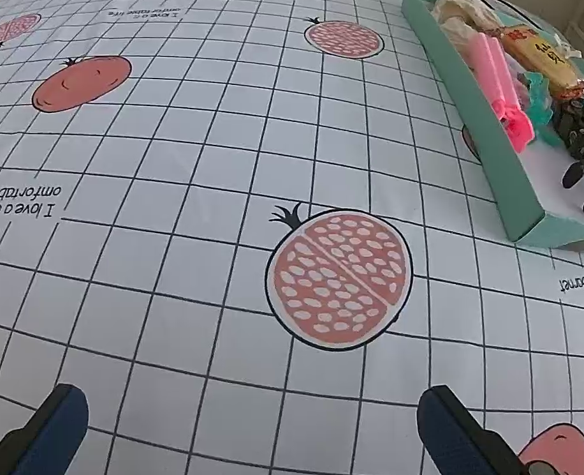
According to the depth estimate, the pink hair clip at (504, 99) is 22 centimeters from the camera.
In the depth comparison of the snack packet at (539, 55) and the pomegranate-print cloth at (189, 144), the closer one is the pomegranate-print cloth.
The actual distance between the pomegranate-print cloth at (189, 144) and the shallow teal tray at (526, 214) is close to 18 centimeters.
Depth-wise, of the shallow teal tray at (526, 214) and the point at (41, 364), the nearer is the point at (41, 364).
